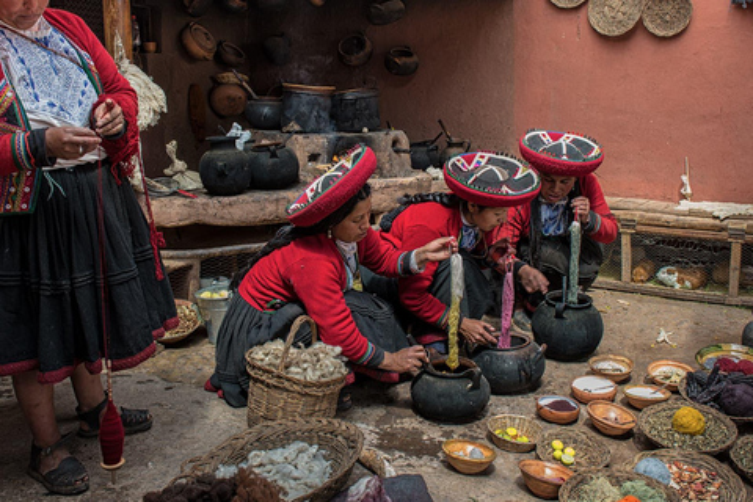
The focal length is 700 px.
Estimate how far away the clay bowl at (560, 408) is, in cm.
345.1
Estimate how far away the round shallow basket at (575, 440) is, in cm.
307.6
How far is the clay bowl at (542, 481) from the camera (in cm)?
282.2
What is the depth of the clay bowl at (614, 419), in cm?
337.9
